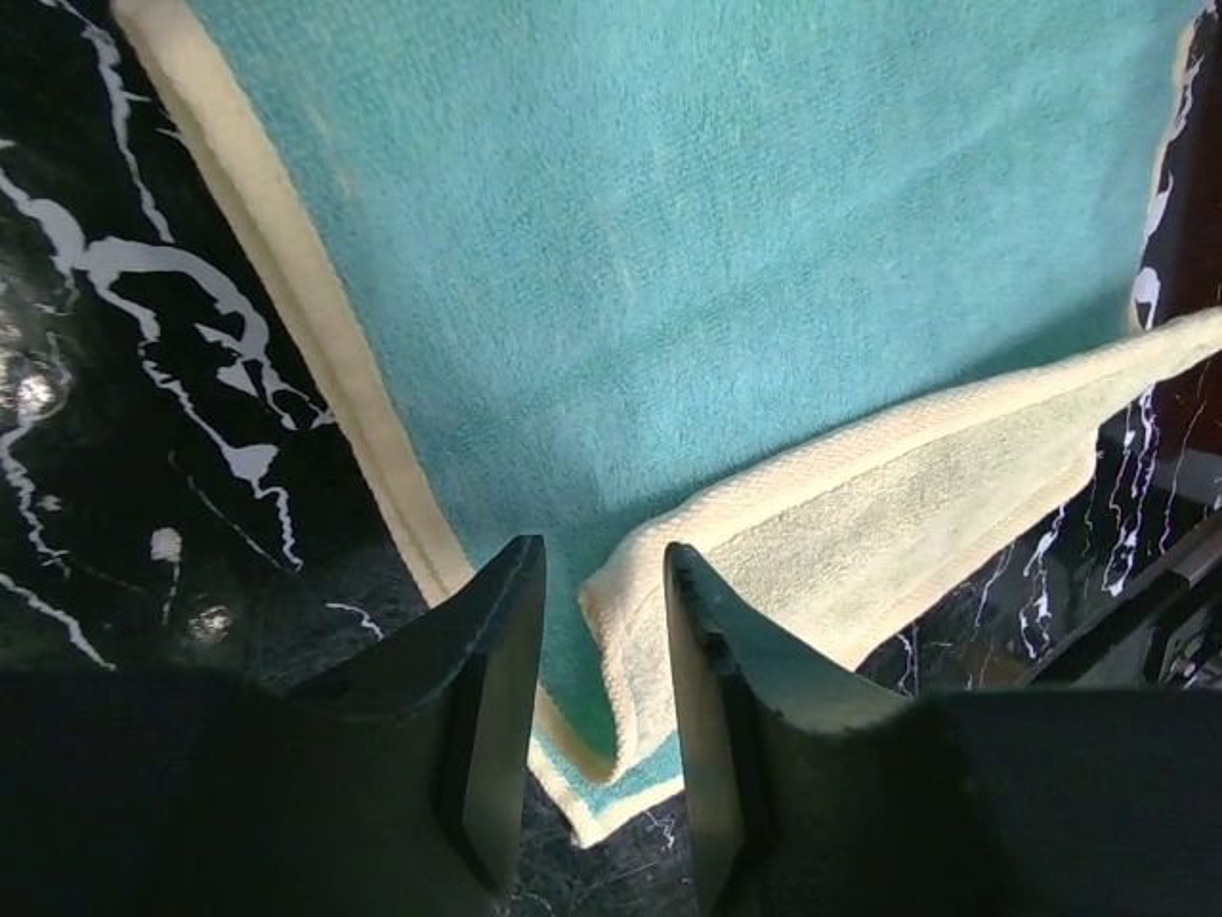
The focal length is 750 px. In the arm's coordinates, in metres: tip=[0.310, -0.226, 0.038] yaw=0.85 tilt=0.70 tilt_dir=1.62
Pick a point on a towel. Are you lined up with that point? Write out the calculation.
Towel: at (757, 281)
Going straight down, the gripper lands at: (563, 526)
Offset right in the image ~ 0.047 m
Offset up in the image ~ 0.049 m
Image right, in the arm's axes = (cos(yaw), sin(yaw)) = (cos(0.85), sin(0.85)) = (0.660, 0.751)
Image up, in the arm's axes = (-sin(yaw), cos(yaw)) = (-0.751, 0.660)
Move = offset right * image right + offset up * image up = 0.047 * (0.660, 0.751) + 0.049 * (-0.751, 0.660) = (-0.006, 0.068) m
Goal = tip + move = (0.310, -0.226) + (-0.006, 0.068) = (0.304, -0.158) m
Distance to move = sqrt((-0.006)**2 + 0.068**2) = 0.068 m
Lined up (within 0.02 m)? 0.068 >= 0.02, so no
